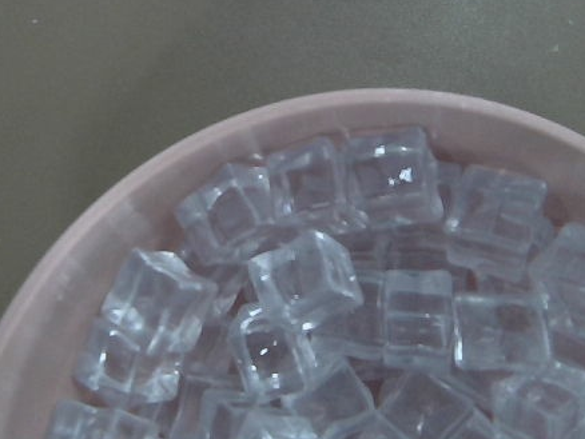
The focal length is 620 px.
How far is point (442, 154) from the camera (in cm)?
17.2
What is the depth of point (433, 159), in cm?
17.1
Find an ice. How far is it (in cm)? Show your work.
Pixel: (502, 334)
Endpoints: (456, 332), (546, 332)
Size in the image = 546 − 456 = 90 px
True size ≈ 2.4 cm
Depth = focal length × true size / size in the image = 620 × 2.4 / 90 = 16.5 cm
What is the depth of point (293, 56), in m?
0.248
